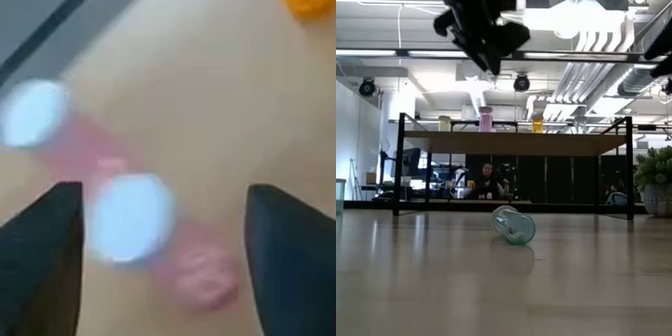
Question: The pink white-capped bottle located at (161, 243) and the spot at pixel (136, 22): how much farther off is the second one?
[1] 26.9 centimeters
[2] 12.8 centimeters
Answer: [2] 12.8 centimeters

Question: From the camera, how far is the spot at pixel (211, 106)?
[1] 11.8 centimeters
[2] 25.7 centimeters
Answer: [2] 25.7 centimeters

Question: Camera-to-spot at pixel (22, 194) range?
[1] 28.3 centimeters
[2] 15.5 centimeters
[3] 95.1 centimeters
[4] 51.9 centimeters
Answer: [1] 28.3 centimeters

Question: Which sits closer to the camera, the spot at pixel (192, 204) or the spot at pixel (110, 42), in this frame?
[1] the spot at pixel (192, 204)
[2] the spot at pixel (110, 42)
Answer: [1] the spot at pixel (192, 204)

